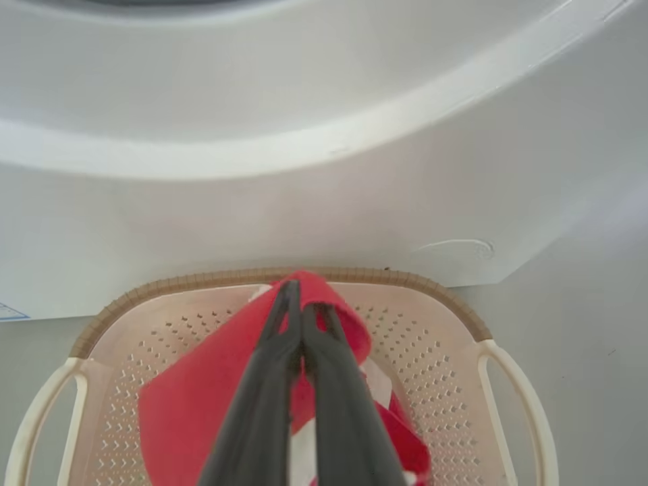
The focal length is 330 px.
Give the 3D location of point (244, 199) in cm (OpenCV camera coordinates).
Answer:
(-5.7, -3.1, 23.4)

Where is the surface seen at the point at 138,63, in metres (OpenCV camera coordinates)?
(-0.095, -0.092, 0.162)

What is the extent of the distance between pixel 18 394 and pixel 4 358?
0.051 metres

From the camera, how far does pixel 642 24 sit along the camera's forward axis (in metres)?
0.167

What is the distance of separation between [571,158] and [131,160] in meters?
0.310

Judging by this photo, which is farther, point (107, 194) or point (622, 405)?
point (622, 405)

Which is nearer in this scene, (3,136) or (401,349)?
(3,136)

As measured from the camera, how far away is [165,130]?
193 mm

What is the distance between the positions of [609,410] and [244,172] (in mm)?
476

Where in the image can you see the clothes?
(194, 398)

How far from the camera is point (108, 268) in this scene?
285 mm

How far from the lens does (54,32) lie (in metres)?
0.143

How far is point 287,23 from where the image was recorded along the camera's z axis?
161 millimetres

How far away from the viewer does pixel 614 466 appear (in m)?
0.341

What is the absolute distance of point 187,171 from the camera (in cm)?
20.5

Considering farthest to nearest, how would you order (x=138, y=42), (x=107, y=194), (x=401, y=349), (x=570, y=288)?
1. (x=570, y=288)
2. (x=401, y=349)
3. (x=107, y=194)
4. (x=138, y=42)

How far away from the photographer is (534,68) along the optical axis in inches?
7.12

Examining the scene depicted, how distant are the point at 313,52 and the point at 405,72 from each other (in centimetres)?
5.0
